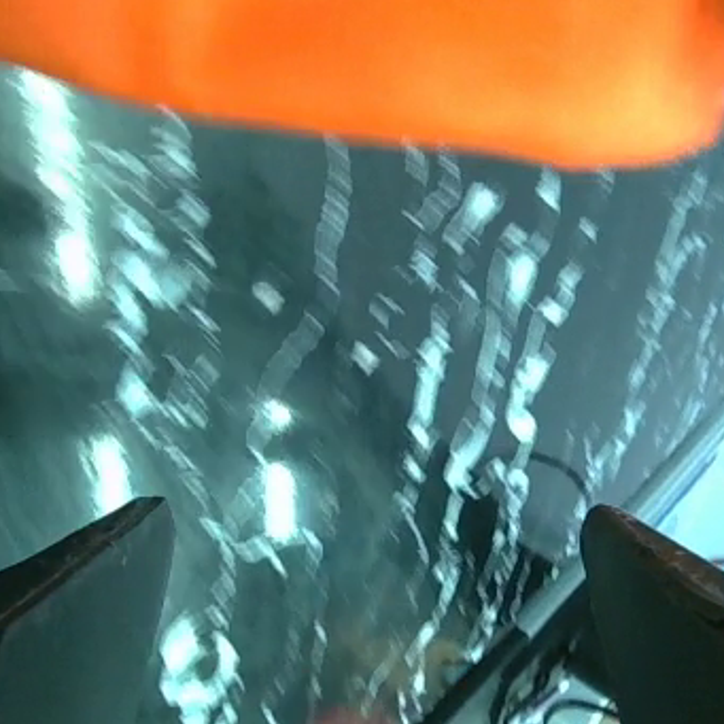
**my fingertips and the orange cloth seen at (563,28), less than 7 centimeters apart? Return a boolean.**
false

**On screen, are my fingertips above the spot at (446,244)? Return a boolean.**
false

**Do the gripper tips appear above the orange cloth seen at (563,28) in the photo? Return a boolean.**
false

